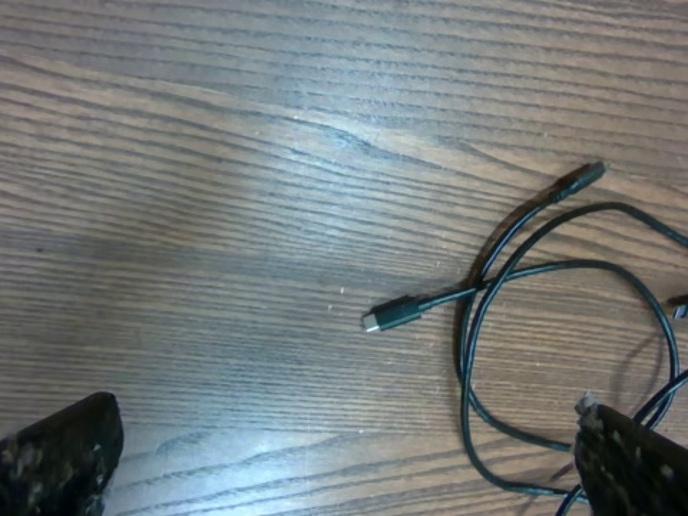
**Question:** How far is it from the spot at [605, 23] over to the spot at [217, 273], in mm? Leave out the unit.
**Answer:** 249

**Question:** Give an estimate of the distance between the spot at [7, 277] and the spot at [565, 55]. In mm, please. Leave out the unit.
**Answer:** 298

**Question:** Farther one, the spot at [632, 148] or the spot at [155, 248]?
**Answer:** spot at [632, 148]

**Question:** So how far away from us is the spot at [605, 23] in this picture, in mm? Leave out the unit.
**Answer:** 251

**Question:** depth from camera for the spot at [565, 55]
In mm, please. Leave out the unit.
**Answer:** 249

